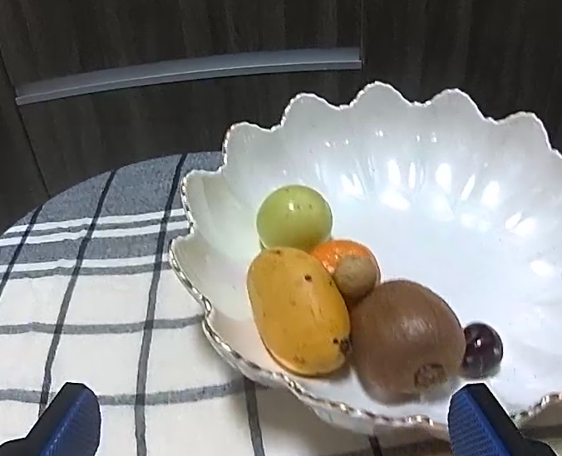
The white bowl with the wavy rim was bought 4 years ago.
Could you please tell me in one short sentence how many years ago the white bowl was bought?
The white bowl was bought 4 years ago.
What's the camera depth reading for the white scalloped bowl at (529, 219) (inches)? Number only.
13.3
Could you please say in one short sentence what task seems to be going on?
A gripper seems to be picking fruit from a bowl or placing it there.
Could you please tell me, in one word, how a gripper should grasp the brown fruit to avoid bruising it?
Gently
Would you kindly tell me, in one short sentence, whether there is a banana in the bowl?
No, there is no banana in the bowl.
Give me the range from the camera to the kiwi at (406, 339). Measure in inches. Number only.
9.1
Need depth of the checked cloth at (113, 352) from the camera. Measure in inches. Number only.
11.6
